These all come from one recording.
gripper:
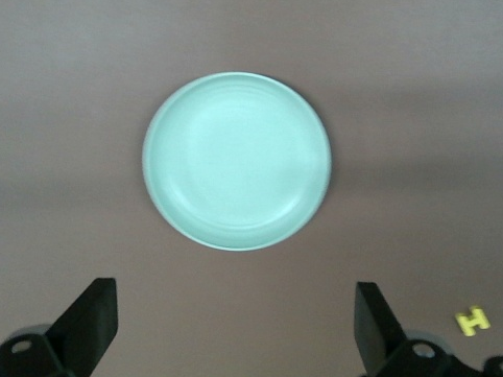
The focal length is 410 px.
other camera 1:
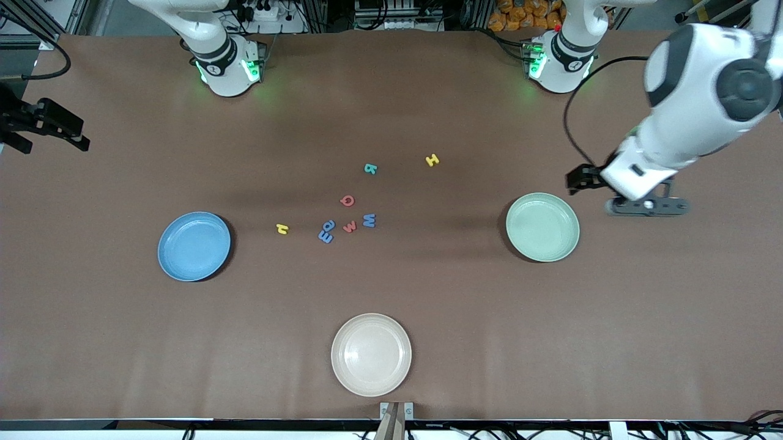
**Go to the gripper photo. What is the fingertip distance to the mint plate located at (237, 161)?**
~30.0 centimeters.

